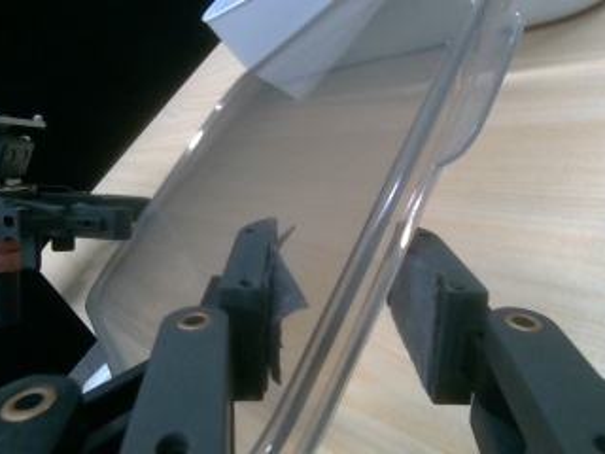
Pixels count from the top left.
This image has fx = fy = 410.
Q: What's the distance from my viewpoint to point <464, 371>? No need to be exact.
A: It's 3 inches away.
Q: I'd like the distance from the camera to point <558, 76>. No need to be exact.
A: It's 7 inches away.
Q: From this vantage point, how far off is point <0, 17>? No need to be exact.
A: Depth: 31 inches.
